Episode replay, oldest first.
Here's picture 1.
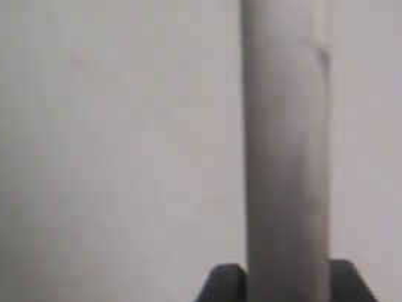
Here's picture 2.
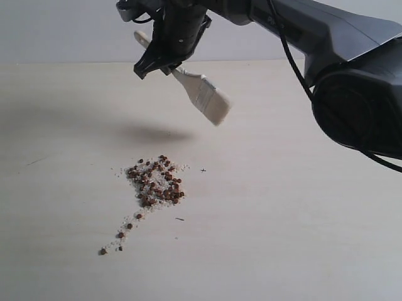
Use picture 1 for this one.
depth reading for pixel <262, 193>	3.3in
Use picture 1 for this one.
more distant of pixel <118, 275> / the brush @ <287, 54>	pixel <118, 275>
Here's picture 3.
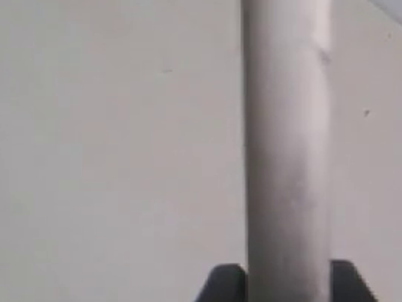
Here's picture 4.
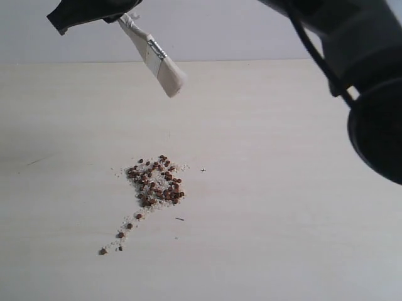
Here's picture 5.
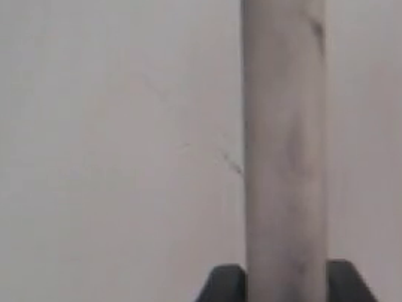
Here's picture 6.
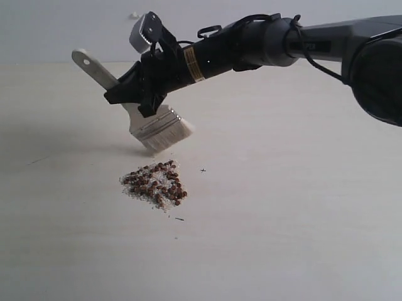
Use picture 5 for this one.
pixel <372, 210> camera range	12.4in
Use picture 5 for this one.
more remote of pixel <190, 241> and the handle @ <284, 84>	pixel <190, 241>
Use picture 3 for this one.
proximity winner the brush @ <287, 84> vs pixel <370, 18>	the brush @ <287, 84>
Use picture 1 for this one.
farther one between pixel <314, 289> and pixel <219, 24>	pixel <219, 24>
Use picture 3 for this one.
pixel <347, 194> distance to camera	16.8in
